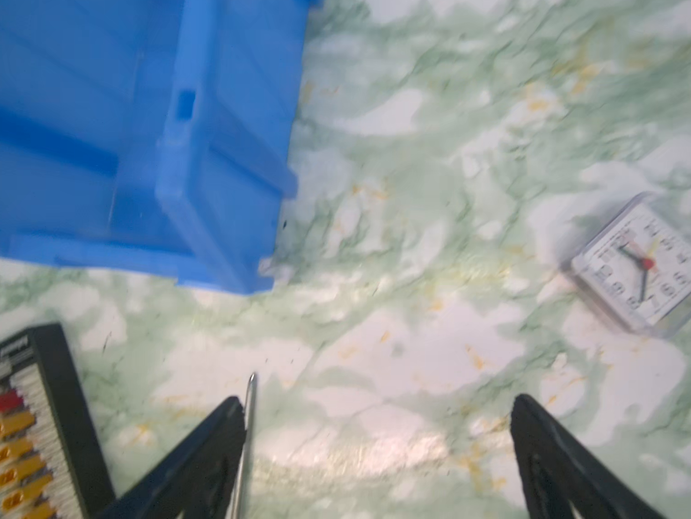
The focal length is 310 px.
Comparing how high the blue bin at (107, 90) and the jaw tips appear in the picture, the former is higher.
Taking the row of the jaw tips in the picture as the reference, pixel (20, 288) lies above it.
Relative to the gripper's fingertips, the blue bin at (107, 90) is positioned 176 mm left, 77 mm up and 167 mm forward.
